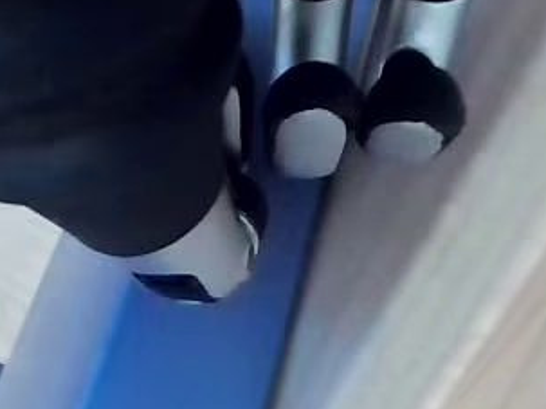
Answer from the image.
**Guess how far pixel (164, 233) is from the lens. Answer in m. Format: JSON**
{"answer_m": 0.082}

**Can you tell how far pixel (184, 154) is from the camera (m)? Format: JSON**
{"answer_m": 0.070}

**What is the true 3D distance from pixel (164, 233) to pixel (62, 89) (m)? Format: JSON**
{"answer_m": 0.035}

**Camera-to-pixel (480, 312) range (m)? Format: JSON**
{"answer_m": 0.130}

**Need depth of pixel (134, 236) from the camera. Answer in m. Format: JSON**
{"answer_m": 0.080}

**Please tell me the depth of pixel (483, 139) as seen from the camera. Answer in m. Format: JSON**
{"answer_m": 0.126}

